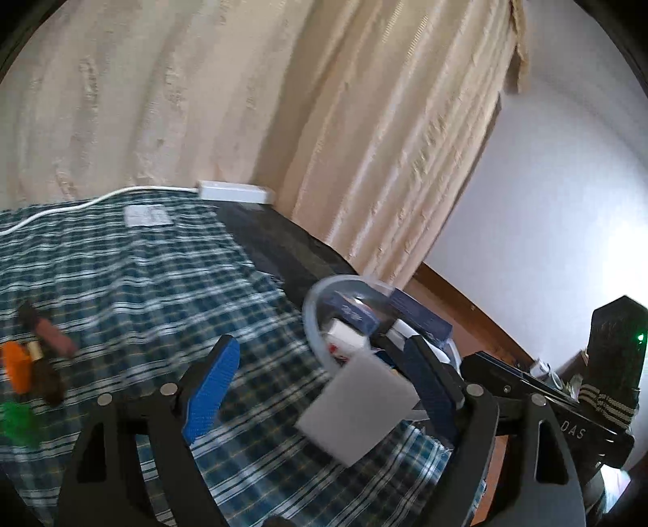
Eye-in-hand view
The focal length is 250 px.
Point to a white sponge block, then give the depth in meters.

[359, 410], 0.162 metres

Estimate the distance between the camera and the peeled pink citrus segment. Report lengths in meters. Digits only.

Not in view.

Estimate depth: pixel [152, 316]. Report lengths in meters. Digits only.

0.206

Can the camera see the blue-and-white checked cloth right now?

Yep.

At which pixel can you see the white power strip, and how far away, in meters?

[237, 191], 0.498 metres

